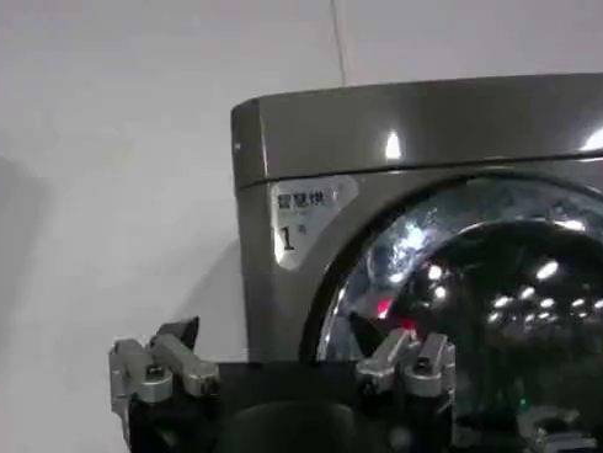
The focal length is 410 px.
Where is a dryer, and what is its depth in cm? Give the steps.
Position in the image: (447, 198)
Edges: (441, 81), (450, 335)
Size in the image = sqrt((450 - 441)**2 + (335 - 81)**2) = 254 px
True size ~ 37.4 cm
Depth = focal length * true size / size in the image = 410 * 37.4 / 254 = 60.4 cm
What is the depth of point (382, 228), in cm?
55.9
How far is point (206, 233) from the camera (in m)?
1.492
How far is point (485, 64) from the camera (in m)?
1.665
